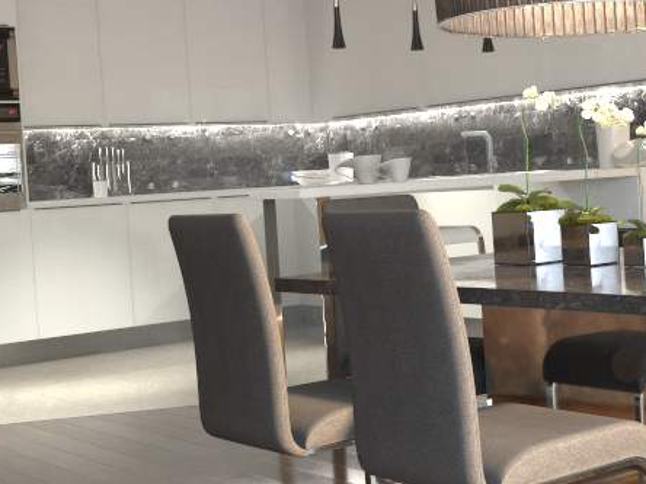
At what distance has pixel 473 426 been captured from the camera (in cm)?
241

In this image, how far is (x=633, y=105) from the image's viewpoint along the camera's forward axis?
24.0ft

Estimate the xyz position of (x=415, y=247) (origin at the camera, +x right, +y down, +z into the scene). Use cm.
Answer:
(17, 1, 241)

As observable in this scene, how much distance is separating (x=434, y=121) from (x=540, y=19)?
222 inches

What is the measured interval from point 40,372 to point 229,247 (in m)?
5.18

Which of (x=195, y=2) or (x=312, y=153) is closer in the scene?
(x=195, y=2)

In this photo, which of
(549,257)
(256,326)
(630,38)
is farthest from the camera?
(630,38)

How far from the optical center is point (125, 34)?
8925 mm

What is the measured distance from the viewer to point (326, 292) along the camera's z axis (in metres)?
3.50

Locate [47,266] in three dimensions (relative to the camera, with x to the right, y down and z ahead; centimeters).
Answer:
(-167, 15, 840)

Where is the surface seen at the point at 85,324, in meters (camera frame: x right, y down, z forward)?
(-1.46, 0.52, 8.53)

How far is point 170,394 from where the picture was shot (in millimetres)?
6690

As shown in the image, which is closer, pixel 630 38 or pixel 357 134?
pixel 630 38

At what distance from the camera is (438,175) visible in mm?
8960

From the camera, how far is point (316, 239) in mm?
9086

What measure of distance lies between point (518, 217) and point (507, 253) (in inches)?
4.6

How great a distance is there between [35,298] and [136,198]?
894mm

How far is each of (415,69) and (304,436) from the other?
5.77 m

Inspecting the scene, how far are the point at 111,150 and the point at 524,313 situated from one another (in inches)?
232

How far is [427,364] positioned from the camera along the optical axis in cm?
247

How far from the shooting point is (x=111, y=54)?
887cm

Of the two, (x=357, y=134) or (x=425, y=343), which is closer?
(x=425, y=343)

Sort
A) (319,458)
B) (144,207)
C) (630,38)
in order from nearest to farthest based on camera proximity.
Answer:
(319,458), (630,38), (144,207)
